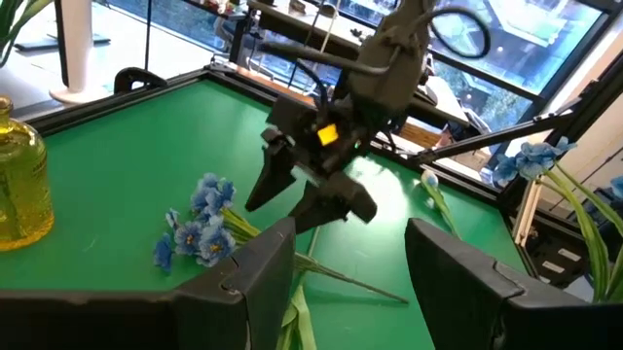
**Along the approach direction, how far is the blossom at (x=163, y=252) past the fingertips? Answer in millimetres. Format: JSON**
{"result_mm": 168}

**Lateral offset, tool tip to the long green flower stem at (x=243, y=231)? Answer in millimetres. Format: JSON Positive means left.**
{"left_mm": 86}

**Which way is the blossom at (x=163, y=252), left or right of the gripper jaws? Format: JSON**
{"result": "left"}

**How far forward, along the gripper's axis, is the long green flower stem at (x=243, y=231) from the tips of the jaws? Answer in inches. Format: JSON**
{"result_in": 7.8}

